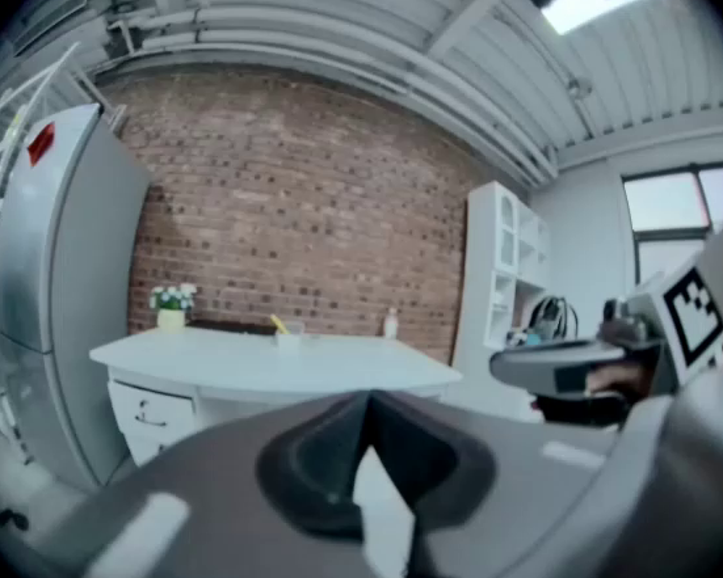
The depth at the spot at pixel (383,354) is 83.2 cm.
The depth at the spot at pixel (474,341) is 121.1 cm.
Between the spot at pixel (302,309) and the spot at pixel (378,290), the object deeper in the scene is the spot at pixel (378,290).
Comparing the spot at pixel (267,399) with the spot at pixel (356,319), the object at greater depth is the spot at pixel (356,319).
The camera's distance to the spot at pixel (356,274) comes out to 113.3 cm.
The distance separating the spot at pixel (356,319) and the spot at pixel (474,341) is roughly 82.4 cm.
